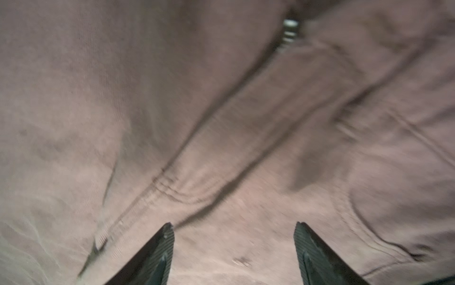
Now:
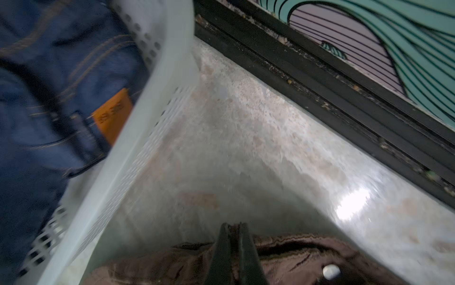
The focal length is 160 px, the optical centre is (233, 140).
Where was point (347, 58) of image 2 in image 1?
out of view
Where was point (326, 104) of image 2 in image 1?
out of view
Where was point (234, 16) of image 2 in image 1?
out of view
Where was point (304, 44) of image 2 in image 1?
out of view
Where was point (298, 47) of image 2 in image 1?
out of view
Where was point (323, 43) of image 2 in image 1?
out of view
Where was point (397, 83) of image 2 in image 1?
out of view
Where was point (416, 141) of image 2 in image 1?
out of view
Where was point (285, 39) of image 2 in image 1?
out of view
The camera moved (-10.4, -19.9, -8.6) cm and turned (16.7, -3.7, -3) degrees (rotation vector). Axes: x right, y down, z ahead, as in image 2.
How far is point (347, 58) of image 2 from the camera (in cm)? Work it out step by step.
In image 1: out of view, so can't triangulate
Depth by eye ≈ 18.6 cm
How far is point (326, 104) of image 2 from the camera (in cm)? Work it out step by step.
In image 1: out of view, so can't triangulate
Depth by eye ≈ 18.0 cm
